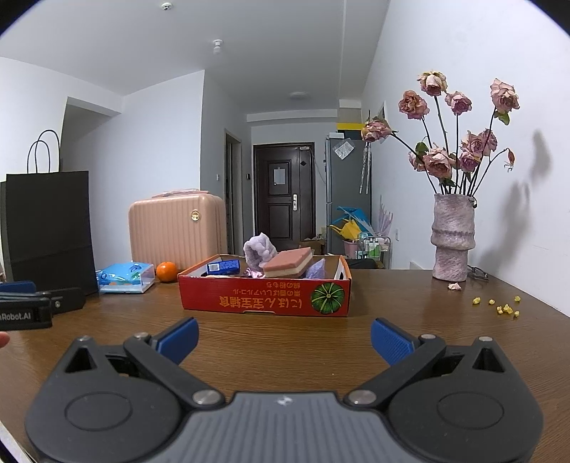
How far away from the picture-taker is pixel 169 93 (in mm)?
2638

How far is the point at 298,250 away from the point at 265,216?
14.952 feet

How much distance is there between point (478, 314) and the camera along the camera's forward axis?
40.8 cm

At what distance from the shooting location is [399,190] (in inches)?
72.86

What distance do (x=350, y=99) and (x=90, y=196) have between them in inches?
161.67

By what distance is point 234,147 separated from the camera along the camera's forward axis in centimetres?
408.5

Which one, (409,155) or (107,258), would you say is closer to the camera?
(409,155)

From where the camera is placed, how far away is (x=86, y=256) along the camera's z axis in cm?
54.0

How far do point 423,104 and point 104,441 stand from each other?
68.9 cm

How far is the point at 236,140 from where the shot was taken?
393.4 cm

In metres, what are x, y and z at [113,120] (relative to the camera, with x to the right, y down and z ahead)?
(-2.435, -1.936, 2.798)

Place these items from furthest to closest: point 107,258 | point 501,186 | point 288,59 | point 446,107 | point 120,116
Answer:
point 107,258 → point 120,116 → point 288,59 → point 446,107 → point 501,186

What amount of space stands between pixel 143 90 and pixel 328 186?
111.84 inches

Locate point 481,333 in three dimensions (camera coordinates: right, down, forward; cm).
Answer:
(32.3, 12.6, 33.7)

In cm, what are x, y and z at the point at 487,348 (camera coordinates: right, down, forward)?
(7.0, 3.1, 6.8)

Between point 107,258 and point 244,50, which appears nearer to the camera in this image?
point 244,50

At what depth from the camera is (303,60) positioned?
8.066 feet

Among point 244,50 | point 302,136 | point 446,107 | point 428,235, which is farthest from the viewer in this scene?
point 302,136

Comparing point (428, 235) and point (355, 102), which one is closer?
point (428, 235)

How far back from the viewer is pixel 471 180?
554mm

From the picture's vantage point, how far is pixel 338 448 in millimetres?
40

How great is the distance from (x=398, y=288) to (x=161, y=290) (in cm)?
58.4

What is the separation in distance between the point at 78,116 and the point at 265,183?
369.4cm
